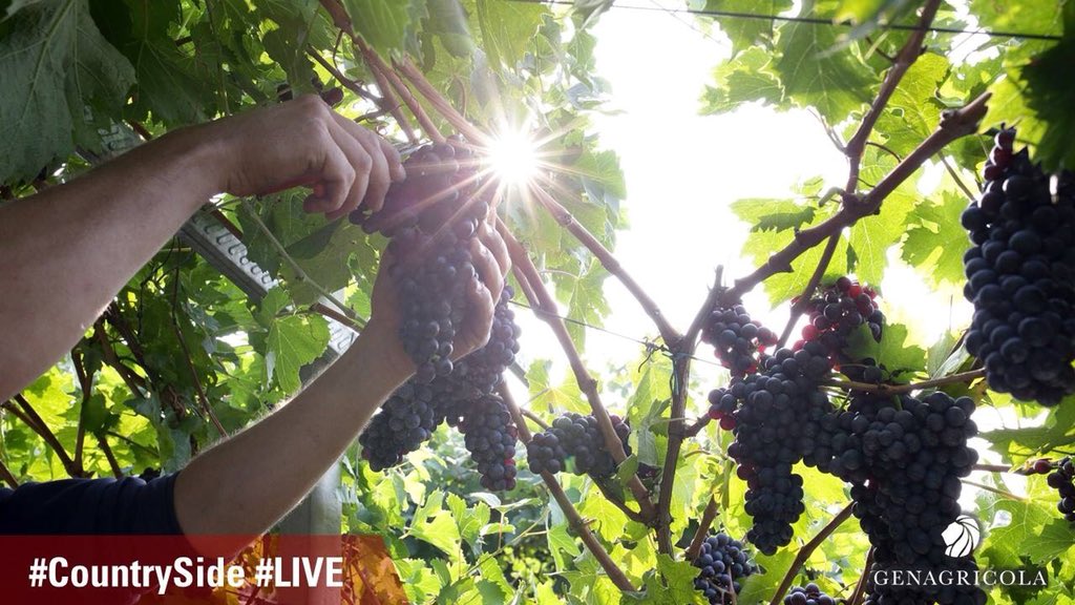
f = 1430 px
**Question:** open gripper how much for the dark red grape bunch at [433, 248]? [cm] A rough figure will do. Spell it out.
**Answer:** ten centimetres

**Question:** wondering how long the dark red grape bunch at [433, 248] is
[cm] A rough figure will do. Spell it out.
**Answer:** twenty centimetres

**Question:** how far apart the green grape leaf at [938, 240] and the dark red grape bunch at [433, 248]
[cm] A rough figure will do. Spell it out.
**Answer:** forty-five centimetres

